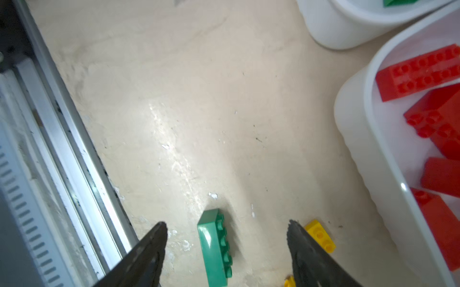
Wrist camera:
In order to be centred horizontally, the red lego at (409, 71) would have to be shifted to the left.
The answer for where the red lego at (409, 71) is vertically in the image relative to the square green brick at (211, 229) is up.
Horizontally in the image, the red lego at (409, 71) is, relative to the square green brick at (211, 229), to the right.
